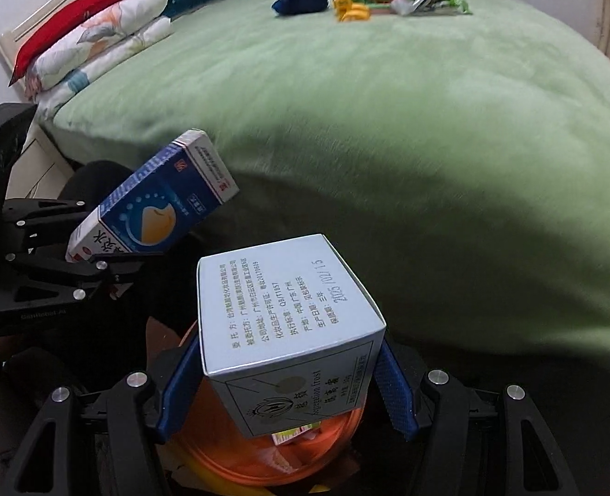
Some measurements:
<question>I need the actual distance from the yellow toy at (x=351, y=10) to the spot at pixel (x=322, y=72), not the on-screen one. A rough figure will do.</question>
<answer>about 21cm</answer>
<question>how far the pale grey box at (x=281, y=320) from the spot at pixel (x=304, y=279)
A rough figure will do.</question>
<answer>about 2cm</answer>
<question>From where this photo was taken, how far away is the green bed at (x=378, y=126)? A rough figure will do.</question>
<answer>about 13cm</answer>
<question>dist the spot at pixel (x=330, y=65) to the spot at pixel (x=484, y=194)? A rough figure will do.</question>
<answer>about 13cm</answer>
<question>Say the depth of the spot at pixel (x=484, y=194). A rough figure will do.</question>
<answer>about 11cm</answer>
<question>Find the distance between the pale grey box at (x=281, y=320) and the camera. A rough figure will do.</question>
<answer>about 9cm</answer>
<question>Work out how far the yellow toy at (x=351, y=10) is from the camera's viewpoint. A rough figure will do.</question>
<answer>about 26cm</answer>
